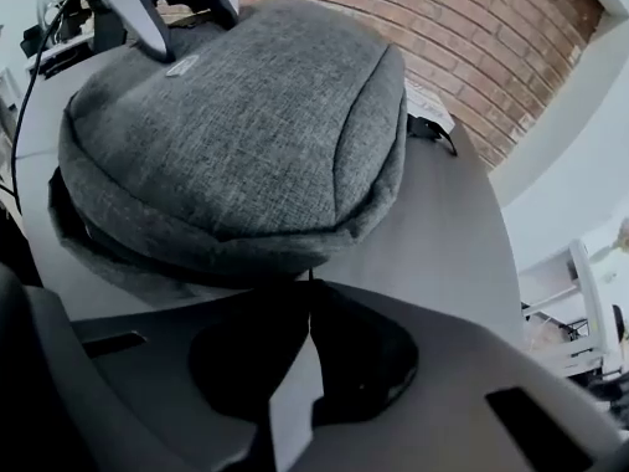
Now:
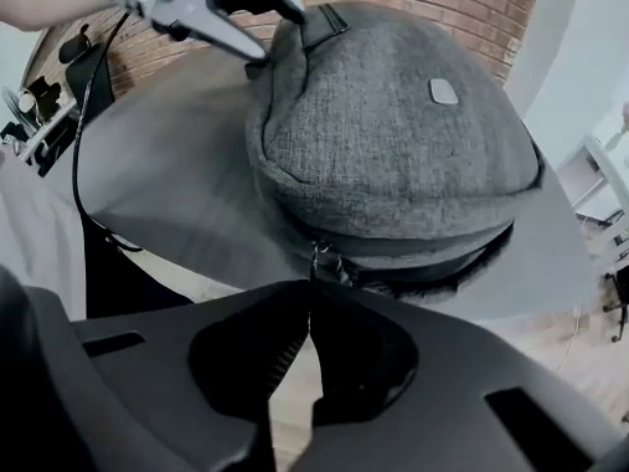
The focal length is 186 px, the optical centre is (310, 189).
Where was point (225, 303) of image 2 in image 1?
on the gripper
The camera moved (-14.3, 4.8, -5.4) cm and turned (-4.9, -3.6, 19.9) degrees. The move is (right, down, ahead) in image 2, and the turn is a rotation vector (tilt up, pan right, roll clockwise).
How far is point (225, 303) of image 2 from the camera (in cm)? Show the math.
Match in image 1: it moves with the camera, so can't triangulate
Depth by eye: about 6.7 cm
